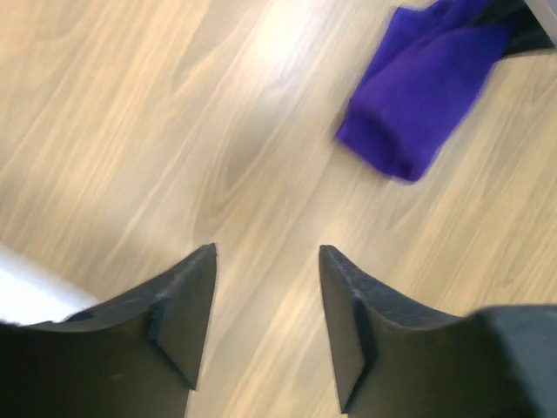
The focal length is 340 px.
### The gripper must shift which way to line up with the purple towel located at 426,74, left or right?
Right

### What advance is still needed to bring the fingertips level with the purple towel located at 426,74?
Approximately 15.8 cm

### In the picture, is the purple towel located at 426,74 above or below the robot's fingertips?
Above

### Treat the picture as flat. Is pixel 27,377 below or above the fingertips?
Below

